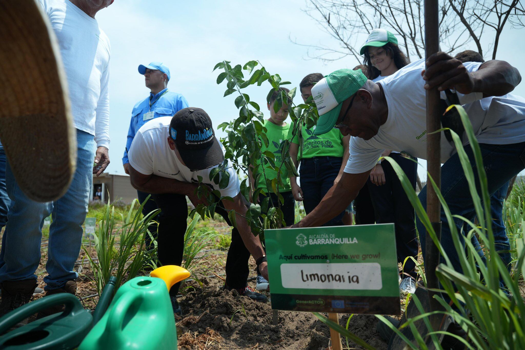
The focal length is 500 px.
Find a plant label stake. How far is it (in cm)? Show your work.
Location: (334, 269)
Endpoints: (268, 265), (397, 273)
Size in pixels = sqrt((397 - 268)**2 + (273 - 265)**2) = 129 px
Actual size ~ 30.3 cm
Depth = focal length * actual size / size in pixels = 500 * 30.3 / 129 = 117.4 cm
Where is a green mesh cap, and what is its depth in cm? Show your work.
Location: (334, 96)
Endpoints: (313, 134), (351, 69)
Size in pixels = sqrt((351 - 313)**2 + (134 - 69)**2) = 75 px
Actual size ~ 22.2 cm
Depth = focal length * actual size / size in pixels = 500 * 22.2 / 75 = 148.0 cm
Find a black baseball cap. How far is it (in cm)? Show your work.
Location: (195, 139)
Endpoints: (181, 109), (209, 167)
Size in pixels = sqrt((209 - 181)**2 + (167 - 109)**2) = 64 px
Actual size ~ 23.2 cm
Depth = focal length * actual size / size in pixels = 500 * 23.2 / 64 = 181.2 cm
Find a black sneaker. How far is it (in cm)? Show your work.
Location: (249, 293)
Endpoints: (224, 285), (267, 299)
Size in pixels = sqrt((267 - 224)**2 + (299 - 285)**2) = 45 px
Actual size ~ 18.6 cm
Depth = focal length * actual size / size in pixels = 500 * 18.6 / 45 = 206.7 cm
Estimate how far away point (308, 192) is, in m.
2.331
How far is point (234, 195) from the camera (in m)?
1.905
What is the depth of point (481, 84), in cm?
127.3
